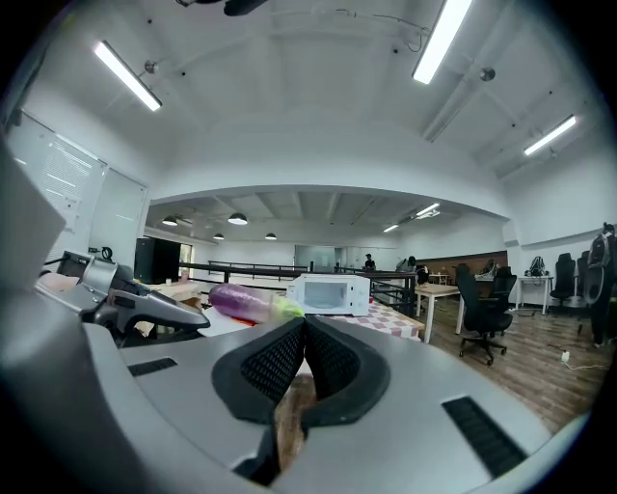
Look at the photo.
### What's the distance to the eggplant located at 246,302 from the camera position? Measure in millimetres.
roughly 182 mm

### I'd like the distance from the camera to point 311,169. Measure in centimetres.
roughly 198.0 cm

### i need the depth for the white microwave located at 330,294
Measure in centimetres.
roughly 114.3 cm

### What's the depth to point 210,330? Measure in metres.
roughly 0.157 m

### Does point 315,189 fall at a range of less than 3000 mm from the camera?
yes

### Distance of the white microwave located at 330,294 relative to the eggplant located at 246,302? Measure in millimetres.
roughly 1053 mm

